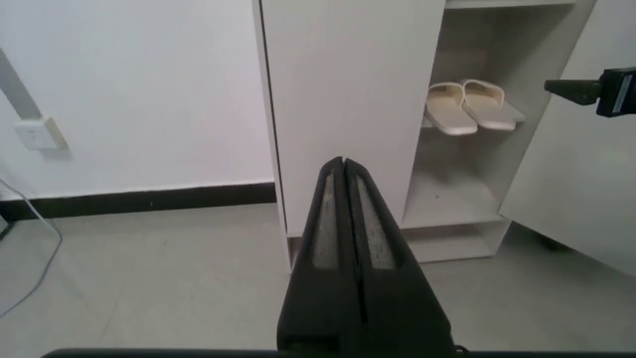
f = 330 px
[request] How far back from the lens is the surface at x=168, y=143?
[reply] 67.9 centimeters
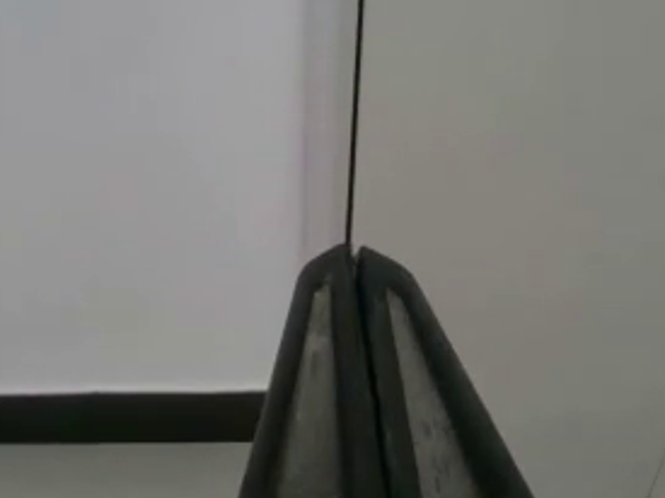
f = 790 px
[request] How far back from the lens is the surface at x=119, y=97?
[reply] 57.6 centimeters
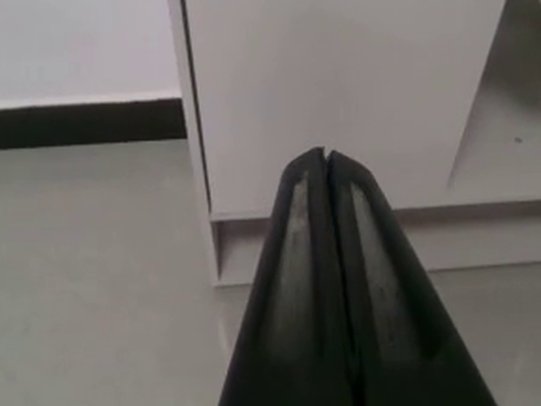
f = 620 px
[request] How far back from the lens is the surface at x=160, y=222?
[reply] 66.8 centimeters
